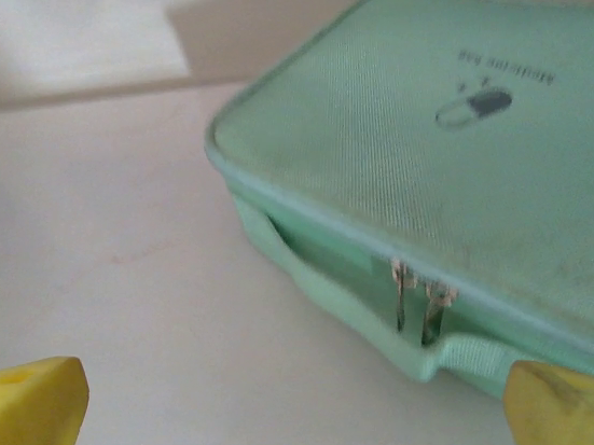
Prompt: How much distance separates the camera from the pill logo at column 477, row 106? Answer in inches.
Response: 8.4 inches.

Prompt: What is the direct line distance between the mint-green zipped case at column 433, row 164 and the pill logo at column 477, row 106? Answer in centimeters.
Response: About 4.7 centimeters.

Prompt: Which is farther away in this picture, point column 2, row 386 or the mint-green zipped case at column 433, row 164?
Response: the mint-green zipped case at column 433, row 164

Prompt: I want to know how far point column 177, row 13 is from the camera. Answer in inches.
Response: 17.1 inches, roughly.

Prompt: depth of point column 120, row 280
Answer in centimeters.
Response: Looks like 30.0 centimeters.

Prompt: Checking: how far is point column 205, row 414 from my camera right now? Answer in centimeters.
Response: Point column 205, row 414 sits about 22.6 centimeters away.

